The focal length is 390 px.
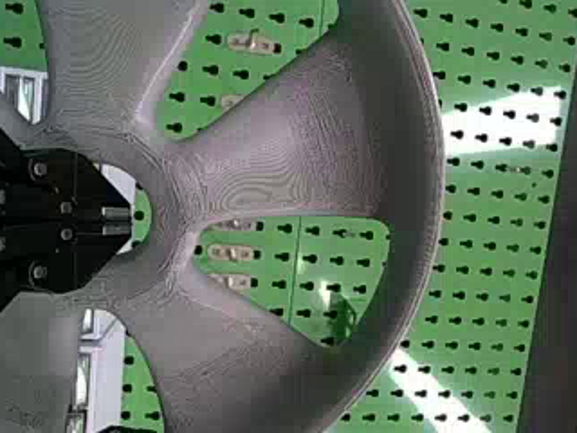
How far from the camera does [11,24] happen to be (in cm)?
58.4

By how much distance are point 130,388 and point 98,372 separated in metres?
0.18

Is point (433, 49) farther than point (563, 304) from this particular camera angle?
No

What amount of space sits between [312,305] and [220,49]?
0.46 meters

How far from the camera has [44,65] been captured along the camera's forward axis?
596 mm

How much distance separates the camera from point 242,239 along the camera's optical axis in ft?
2.19

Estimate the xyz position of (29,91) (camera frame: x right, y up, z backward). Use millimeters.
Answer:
(-309, 150, -460)

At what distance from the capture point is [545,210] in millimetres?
753

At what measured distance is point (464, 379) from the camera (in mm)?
760

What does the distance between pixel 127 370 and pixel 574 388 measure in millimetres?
968

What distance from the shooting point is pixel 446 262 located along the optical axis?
73.1 centimetres

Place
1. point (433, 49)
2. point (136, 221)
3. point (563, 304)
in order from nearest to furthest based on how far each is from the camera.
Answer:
1. point (136, 221)
2. point (433, 49)
3. point (563, 304)

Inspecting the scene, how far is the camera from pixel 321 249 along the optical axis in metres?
0.69

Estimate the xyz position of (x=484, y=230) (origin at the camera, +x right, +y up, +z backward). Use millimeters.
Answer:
(371, -26, -737)

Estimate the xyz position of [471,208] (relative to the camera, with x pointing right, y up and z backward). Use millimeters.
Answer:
(343, 15, -729)

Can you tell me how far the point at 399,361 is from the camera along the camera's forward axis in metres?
0.73

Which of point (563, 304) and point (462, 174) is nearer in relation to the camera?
point (462, 174)

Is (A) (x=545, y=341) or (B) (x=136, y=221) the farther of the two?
(A) (x=545, y=341)

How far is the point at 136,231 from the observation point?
0.64 m

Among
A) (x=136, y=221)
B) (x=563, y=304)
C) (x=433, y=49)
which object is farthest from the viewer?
(x=563, y=304)

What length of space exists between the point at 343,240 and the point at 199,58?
1.285 feet

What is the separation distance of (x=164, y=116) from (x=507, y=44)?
625mm

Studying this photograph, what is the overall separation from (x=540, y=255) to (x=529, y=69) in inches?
13.94
